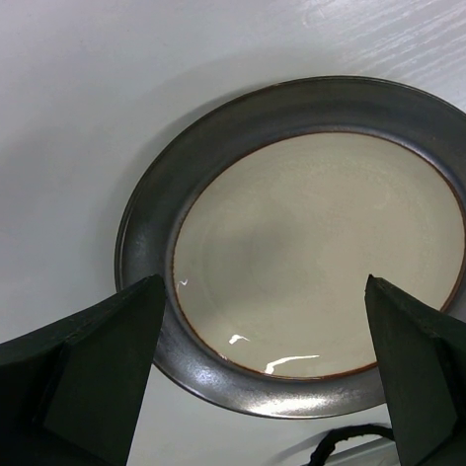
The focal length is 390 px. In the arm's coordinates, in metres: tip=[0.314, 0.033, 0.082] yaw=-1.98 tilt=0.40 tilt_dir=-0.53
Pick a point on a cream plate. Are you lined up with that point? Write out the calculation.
Cream plate: pixel (282, 239)
Where the gripper would land: (261, 214)
Offset right in the image ~ 0.011 m
Offset up in the image ~ -0.016 m
Image right, in the arm's axes = (cos(yaw), sin(yaw)) = (cos(-1.98), sin(-1.98)) = (-0.398, -0.917)
Image up, in the arm's axes = (-sin(yaw), cos(yaw)) = (0.917, -0.398)
Move = offset right * image right + offset up * image up = 0.011 * (-0.398, -0.917) + (-0.016) * (0.917, -0.398) = (-0.019, -0.004) m
New position = tip + move = (0.314, 0.033) + (-0.019, -0.004) = (0.295, 0.029) m
Distance to move = sqrt((-0.019)**2 + (-0.004)**2) = 0.019 m
Lined up (within 0.02 m)? 0.019 < 0.02, so yes
